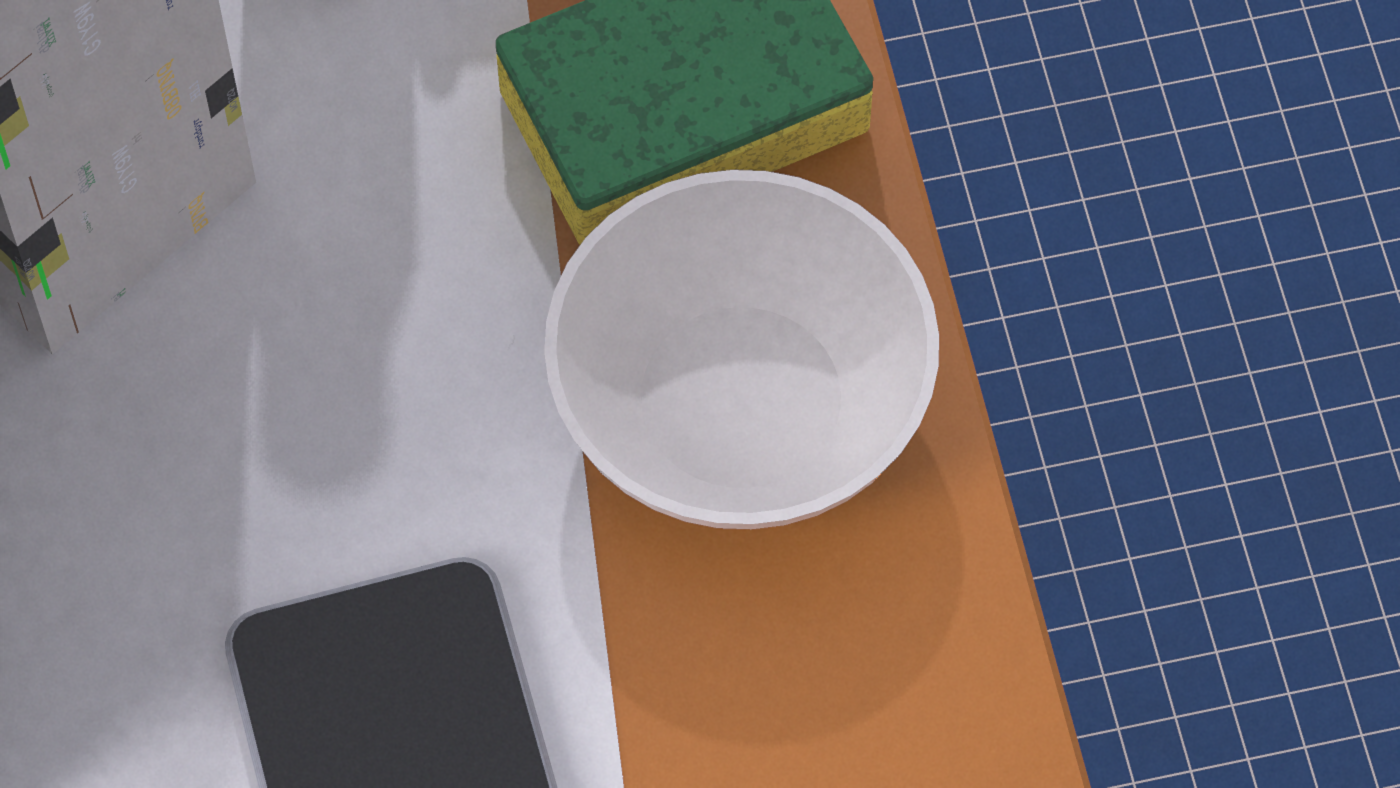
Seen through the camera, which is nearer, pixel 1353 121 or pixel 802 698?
pixel 802 698

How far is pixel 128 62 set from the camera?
99.8 cm

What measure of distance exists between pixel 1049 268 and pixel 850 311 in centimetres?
87.0

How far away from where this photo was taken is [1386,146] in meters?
1.954

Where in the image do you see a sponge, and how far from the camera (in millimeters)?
[677,93], 1075 millimeters

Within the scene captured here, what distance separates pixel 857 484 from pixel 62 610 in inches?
8.03

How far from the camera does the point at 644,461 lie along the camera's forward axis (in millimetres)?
1051

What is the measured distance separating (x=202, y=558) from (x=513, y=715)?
0.305 feet

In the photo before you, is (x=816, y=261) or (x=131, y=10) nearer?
(x=131, y=10)

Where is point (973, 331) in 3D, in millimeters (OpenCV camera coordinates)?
(127, -29, 1912)

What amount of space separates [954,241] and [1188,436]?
0.476 ft

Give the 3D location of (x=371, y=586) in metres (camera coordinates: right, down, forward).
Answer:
(-0.083, 0.048, 1.036)

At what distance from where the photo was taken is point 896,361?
1.053 meters

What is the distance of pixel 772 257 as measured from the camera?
1071mm

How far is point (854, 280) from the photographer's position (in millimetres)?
1063

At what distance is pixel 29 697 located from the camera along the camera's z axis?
40.65 inches

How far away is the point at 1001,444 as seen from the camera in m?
1.887
